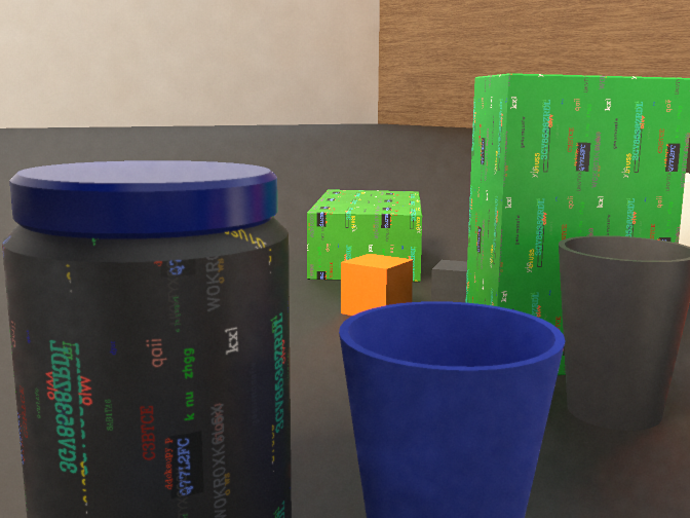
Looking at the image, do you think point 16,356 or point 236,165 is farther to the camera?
point 236,165

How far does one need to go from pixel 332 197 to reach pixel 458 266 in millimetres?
217

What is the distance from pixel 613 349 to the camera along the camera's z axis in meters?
0.334

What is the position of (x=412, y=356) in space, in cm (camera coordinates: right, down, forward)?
(2.5, 3.6, 27.7)

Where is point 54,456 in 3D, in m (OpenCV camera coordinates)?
(-0.081, 0.056, 0.214)

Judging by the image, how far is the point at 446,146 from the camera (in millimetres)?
2597

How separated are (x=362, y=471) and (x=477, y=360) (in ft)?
0.204

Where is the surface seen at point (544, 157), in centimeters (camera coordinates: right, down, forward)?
(10.5, -5.3, 38.6)

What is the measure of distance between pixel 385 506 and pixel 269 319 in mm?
71

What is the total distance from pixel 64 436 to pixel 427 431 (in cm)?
10.2

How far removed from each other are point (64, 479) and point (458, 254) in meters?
0.572

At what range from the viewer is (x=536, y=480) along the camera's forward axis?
29.9 centimetres

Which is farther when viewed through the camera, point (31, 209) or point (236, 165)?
point (236, 165)

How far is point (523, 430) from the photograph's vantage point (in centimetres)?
22.2

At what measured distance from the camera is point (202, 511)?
0.217 m

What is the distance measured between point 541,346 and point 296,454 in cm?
12.6

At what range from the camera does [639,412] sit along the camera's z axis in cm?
34.1

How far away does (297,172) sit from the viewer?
5.215 feet

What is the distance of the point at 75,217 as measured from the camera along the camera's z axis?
0.653ft

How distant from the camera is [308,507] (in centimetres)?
28.1
